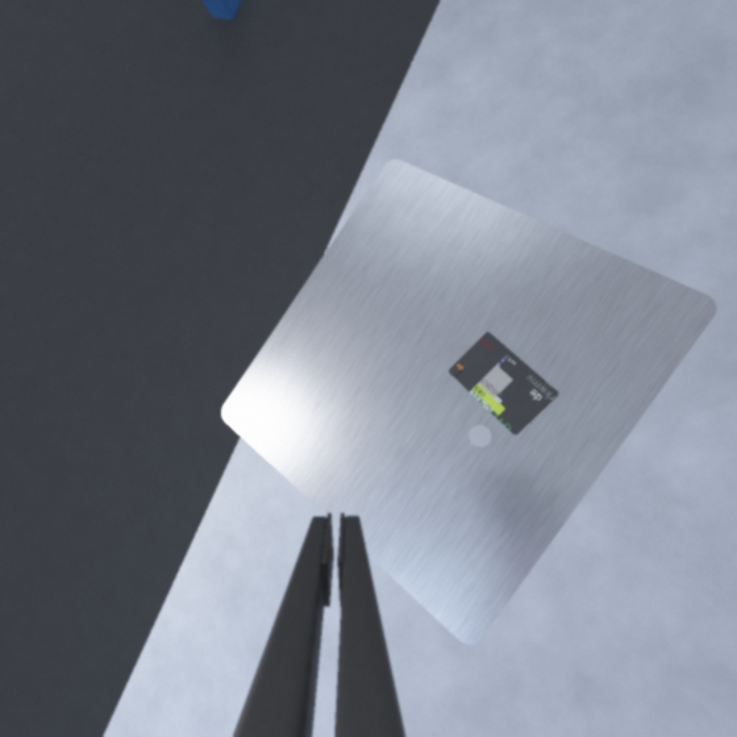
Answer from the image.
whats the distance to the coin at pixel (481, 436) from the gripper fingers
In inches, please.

about 10.8 in

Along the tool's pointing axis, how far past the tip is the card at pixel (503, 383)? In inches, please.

about 9.7 in

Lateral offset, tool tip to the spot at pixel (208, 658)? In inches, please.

6.1 in to the left

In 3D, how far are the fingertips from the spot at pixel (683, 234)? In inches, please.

about 15.5 in

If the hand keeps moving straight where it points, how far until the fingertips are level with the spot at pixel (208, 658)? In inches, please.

about 7.4 in

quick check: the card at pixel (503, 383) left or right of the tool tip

right

